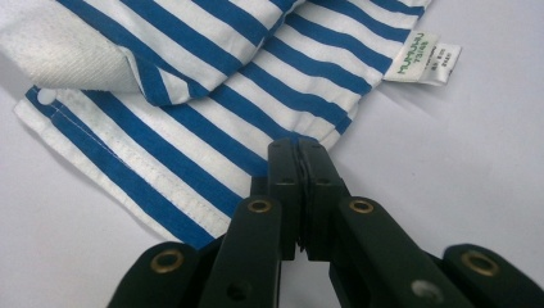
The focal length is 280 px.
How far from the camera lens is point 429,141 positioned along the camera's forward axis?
0.386ft

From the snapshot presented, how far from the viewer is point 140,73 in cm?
11.9

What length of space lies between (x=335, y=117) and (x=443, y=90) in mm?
52

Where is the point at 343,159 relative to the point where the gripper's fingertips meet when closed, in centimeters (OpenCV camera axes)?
(2.1, -0.4, 0.4)

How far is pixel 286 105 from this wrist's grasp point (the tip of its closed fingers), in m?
0.031

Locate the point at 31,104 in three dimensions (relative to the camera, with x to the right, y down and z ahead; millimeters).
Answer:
(-109, -22, 126)

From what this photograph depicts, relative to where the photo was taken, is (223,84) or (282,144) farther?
(223,84)

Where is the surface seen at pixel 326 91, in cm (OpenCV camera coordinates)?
(2.4, -2.7, 12.3)

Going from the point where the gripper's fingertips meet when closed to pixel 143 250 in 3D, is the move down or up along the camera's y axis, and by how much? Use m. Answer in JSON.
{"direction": "down", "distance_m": 0.030}

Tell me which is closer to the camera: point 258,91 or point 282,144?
point 282,144

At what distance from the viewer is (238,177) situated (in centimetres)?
10.7

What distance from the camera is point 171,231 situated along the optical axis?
4.27 inches

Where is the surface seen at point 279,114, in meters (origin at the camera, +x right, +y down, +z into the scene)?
(0.003, -0.017, 0.124)

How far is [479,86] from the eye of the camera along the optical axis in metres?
0.126

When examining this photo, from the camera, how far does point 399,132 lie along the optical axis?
0.119 meters

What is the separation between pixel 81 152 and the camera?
0.119 metres

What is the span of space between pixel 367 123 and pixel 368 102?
11 millimetres

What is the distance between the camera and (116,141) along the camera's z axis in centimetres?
12.1

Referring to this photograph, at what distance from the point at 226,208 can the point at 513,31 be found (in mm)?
160

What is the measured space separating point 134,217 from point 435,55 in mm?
149

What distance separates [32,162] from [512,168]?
200mm

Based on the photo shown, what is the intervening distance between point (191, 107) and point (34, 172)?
71 millimetres

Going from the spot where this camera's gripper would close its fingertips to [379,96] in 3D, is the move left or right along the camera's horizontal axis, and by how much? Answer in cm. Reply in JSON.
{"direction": "right", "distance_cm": 4.0}

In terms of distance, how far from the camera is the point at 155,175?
0.382ft
